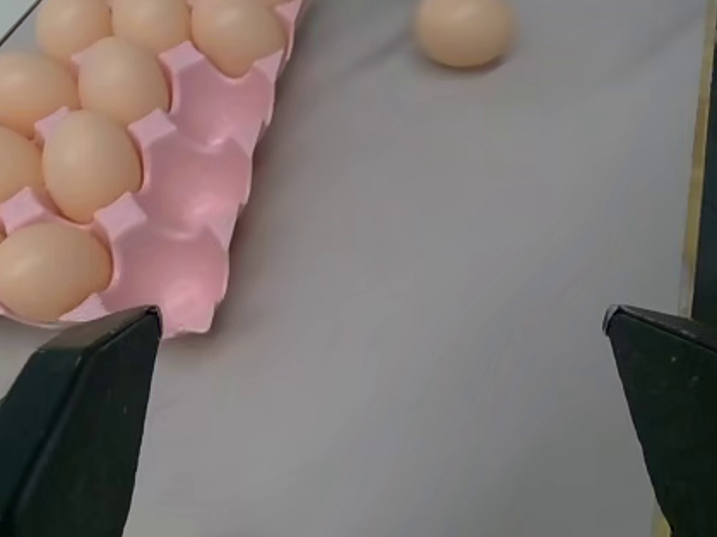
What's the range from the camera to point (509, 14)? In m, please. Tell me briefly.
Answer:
From the lens, point (509, 14) is about 0.322 m away.
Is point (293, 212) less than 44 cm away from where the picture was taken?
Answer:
Yes.
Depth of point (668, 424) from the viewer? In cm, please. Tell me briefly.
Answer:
The depth of point (668, 424) is 8.9 cm.
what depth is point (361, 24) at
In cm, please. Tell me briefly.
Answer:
The range from the camera to point (361, 24) is 36.3 cm.
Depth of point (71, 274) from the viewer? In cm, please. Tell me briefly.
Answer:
The distance from the camera to point (71, 274) is 24.3 cm.
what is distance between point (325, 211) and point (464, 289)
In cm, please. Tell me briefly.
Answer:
A string stretched from point (325, 211) to point (464, 289) would measure 7.1 cm.
